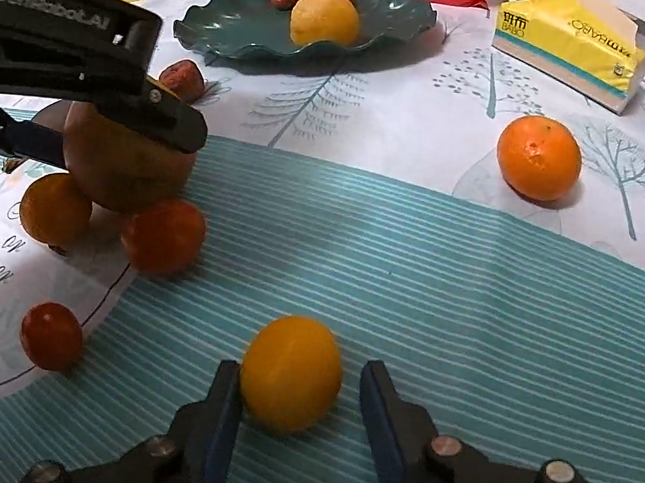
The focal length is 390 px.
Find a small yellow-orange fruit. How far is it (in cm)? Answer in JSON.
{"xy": [291, 372], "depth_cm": 10.5}
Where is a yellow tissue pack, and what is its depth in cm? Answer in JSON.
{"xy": [573, 45], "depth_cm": 22.1}
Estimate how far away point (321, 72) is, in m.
0.26
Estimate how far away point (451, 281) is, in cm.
15.0
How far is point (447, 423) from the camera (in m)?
0.12
